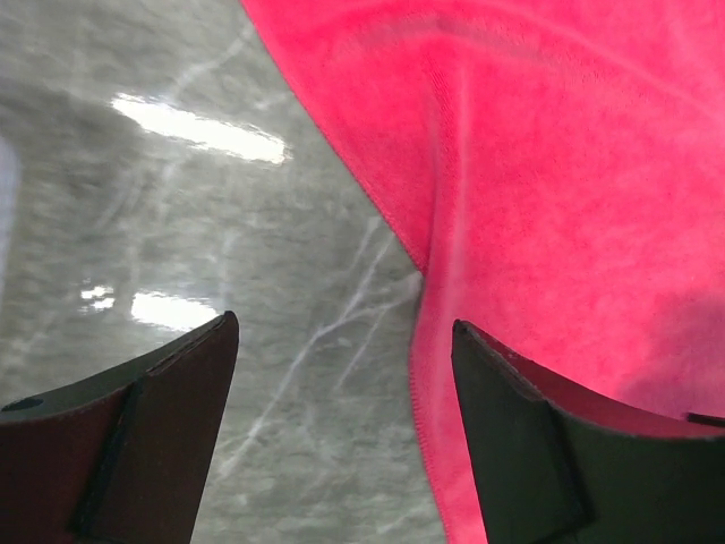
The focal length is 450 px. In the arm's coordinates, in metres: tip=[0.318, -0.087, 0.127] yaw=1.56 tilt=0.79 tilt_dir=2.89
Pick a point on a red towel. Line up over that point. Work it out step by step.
Red towel: at (535, 142)
Going straight down, the gripper lands at: (307, 281)
Offset right in the picture: about 0.138 m
Offset up in the picture: about 0.083 m
Picture right, in the arm's axes = (cos(yaw), sin(yaw)) = (cos(1.56), sin(1.56)) = (0.011, 1.000)
Picture up, in the arm's axes = (-sin(yaw), cos(yaw)) = (-1.000, 0.011)
Move = offset right * picture right + offset up * picture up = 0.138 * (0.011, 1.000) + 0.083 * (-1.000, 0.011) = (-0.081, 0.139) m
Target = tip + move = (0.318, -0.087) + (-0.081, 0.139) = (0.237, 0.052) m
Length of the move = sqrt((-0.081)^2 + 0.139^2) = 0.161 m
Lined up already (within 0.02 m)? 0.161 >= 0.02, so no
